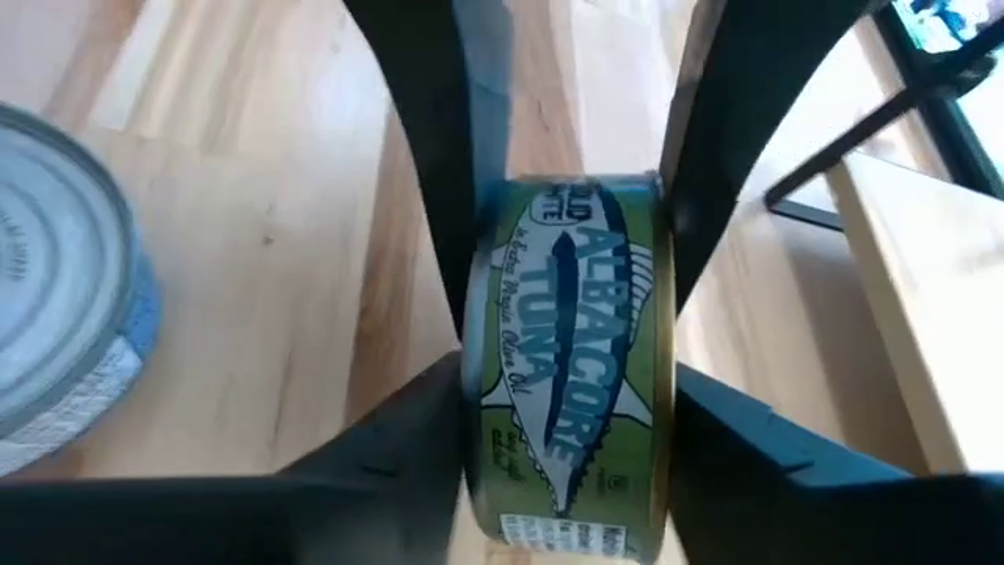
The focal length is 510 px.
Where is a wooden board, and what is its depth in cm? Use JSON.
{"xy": [926, 226], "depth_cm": 23.8}
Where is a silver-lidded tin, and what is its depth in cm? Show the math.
Location: (570, 297)
Edge pixels: (463, 368), (672, 368)
Apparent span = 672 − 463 = 209 px
True span ≈ 3.3 cm
Depth = focal length × true span ÷ apparent span = 510 × 3.3 ÷ 209 = 8.1 cm
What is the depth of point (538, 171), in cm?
21.9
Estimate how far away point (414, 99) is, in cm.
8.6
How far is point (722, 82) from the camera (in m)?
0.07
